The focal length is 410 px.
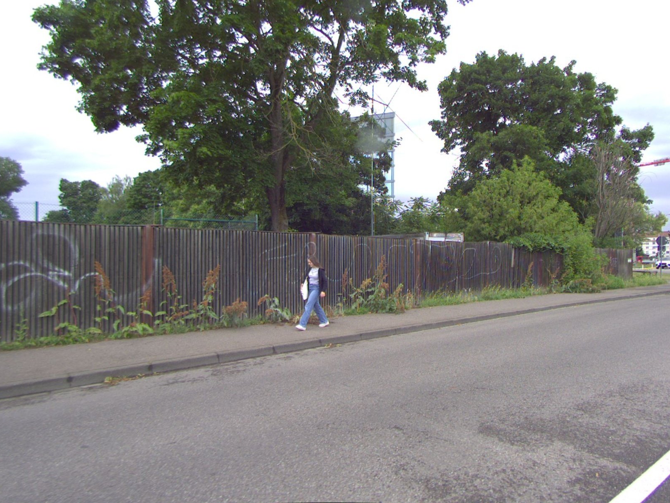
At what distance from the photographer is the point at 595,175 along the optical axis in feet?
81.8

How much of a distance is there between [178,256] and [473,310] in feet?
24.6

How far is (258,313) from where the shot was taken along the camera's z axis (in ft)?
31.5

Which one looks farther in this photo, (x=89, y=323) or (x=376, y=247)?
(x=376, y=247)

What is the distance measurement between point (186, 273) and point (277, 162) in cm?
1203

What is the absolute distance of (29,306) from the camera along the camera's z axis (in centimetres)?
710

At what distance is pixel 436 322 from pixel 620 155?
2836 cm

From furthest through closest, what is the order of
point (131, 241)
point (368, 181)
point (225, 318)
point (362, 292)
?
point (368, 181) > point (362, 292) > point (225, 318) > point (131, 241)

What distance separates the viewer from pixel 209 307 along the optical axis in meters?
8.93

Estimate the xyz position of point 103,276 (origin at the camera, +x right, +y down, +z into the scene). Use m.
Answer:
(-4.18, 0.44, 7.44)

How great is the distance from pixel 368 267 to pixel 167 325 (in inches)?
226

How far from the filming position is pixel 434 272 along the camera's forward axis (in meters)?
13.6

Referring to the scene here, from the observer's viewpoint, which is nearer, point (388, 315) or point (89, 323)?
point (89, 323)

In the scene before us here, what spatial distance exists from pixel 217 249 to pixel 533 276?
46.7 feet

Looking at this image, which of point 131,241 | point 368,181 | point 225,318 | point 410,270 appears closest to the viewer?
point 131,241

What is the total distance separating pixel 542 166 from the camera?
2447 centimetres

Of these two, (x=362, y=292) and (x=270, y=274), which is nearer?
(x=270, y=274)

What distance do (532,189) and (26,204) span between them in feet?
69.9

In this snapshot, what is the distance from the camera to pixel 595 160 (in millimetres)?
25774

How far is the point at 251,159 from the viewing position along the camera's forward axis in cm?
1734

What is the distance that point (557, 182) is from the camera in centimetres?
2691

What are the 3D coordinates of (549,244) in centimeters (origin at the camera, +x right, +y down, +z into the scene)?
(963, -29, 1852)

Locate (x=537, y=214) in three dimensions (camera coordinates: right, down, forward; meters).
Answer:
(10.65, -1.86, 21.68)
